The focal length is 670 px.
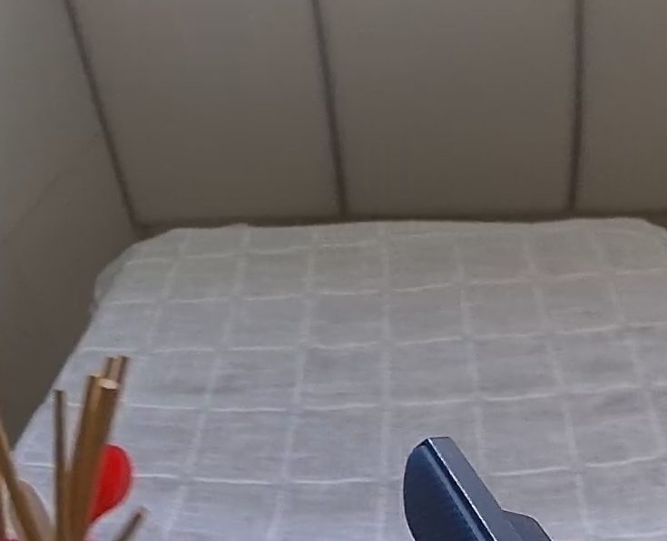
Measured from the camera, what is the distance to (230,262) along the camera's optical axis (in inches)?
26.07

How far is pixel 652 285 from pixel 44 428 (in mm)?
540

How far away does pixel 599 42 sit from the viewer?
90.1 centimetres

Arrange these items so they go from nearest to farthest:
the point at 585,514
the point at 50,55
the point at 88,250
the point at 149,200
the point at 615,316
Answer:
the point at 585,514 < the point at 615,316 < the point at 50,55 < the point at 88,250 < the point at 149,200

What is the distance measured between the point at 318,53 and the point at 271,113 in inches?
4.83

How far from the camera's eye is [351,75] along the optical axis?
964 millimetres

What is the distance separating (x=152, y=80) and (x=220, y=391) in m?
0.628

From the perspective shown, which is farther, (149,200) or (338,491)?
(149,200)

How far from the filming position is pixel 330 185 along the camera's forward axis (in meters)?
1.077

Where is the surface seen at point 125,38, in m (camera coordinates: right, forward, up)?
(-0.302, 0.945, 0.352)

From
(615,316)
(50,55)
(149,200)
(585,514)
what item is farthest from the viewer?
(149,200)

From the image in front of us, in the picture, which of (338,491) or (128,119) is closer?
(338,491)

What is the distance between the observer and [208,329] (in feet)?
1.927

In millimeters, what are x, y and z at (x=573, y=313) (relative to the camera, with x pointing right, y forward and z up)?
(207, 557, -37)

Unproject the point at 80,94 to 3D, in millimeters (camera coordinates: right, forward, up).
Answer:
(-378, 957, 271)

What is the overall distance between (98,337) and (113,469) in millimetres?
311

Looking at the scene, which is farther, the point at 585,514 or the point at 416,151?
the point at 416,151

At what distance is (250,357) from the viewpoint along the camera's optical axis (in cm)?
55.6

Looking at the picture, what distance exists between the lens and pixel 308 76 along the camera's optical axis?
0.969 m

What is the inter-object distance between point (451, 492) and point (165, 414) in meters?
0.458

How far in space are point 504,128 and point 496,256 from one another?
43.5 centimetres

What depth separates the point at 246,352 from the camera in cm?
56.2

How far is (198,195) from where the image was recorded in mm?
1107
